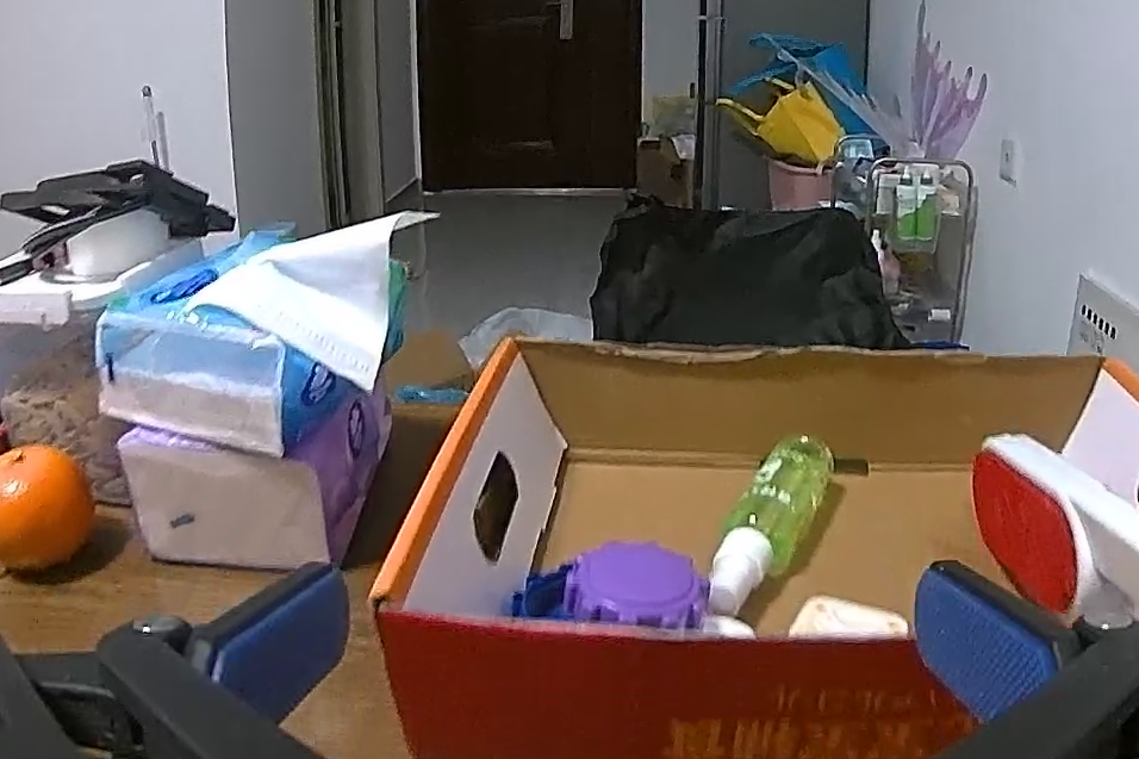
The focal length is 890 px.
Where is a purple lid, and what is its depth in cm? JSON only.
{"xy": [628, 585], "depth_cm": 31.8}
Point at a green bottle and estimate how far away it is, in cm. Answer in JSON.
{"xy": [773, 515], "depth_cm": 38.3}
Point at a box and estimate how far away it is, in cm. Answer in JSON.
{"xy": [568, 450], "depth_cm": 48.0}
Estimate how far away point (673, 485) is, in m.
0.460
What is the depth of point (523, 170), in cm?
470.6
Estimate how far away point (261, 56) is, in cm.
262.9
